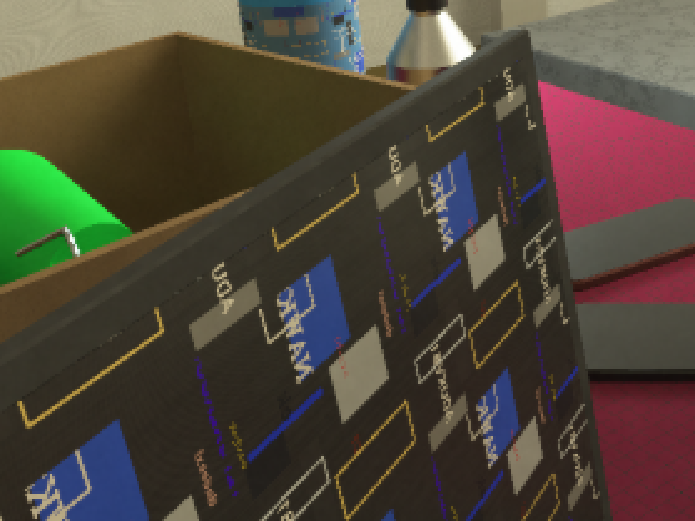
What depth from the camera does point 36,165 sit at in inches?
23.15

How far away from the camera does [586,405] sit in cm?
45.7

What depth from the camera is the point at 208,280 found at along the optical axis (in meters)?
0.268

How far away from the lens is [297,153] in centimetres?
64.0

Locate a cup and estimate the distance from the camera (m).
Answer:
(16,218), 0.551 m

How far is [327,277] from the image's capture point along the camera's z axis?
0.306m

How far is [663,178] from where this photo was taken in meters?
0.838

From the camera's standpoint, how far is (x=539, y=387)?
41.8 cm

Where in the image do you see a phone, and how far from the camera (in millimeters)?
(643, 240), 728 millimeters

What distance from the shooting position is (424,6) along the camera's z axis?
0.773m
